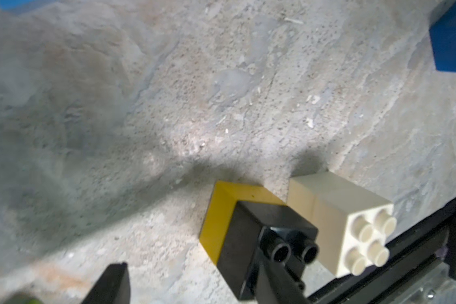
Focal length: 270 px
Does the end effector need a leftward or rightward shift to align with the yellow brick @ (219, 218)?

I'm going with right.

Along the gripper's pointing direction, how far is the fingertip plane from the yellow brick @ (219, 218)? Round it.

Around 0.03 m forward.

